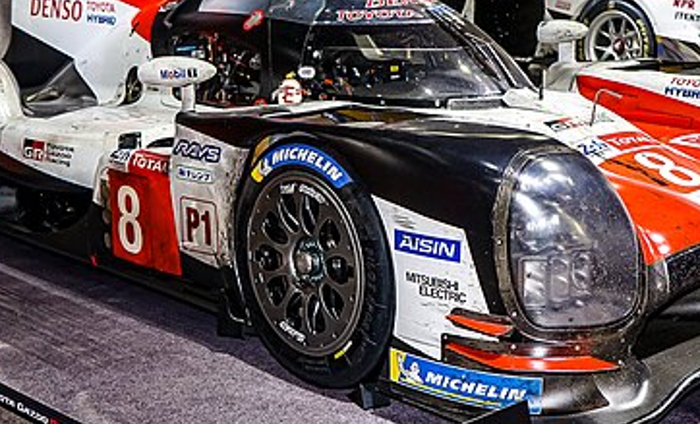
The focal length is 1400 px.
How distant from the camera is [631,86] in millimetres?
5170

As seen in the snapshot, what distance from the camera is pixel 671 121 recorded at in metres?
5.00

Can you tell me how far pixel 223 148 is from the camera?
4.17 metres

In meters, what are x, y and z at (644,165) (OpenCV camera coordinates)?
(0.88, -0.14, 4.16)

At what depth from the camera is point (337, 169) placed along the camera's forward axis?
3.70m

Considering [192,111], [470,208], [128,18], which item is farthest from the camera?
[128,18]

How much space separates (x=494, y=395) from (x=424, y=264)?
370mm

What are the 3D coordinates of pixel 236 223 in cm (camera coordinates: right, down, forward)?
(-33, 3, 407)

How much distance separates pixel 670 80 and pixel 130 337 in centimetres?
213

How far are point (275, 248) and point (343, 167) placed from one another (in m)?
0.39

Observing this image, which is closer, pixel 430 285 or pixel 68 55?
pixel 430 285

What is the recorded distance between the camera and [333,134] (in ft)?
12.4

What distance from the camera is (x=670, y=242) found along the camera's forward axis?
370cm

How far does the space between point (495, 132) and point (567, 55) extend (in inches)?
86.1

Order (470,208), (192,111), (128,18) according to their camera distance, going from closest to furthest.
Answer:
(470,208)
(192,111)
(128,18)

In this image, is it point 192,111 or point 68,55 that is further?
point 68,55

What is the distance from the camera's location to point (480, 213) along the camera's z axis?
11.2ft

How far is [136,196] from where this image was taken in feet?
15.1

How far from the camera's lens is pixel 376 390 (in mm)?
3773

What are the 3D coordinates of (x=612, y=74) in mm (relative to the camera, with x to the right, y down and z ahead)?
(993, -520, 5283)

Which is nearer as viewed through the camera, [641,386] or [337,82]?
[641,386]

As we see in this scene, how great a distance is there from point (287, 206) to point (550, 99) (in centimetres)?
137

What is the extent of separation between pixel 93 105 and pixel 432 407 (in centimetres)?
262
